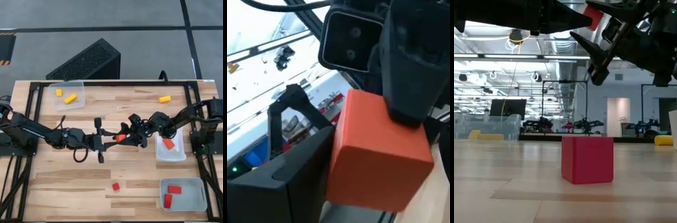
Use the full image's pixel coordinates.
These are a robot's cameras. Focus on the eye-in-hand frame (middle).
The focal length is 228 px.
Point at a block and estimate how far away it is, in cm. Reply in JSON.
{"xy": [375, 154], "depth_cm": 7.2}
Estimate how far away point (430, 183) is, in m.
0.490
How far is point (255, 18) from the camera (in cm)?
369.6
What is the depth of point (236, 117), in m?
3.870
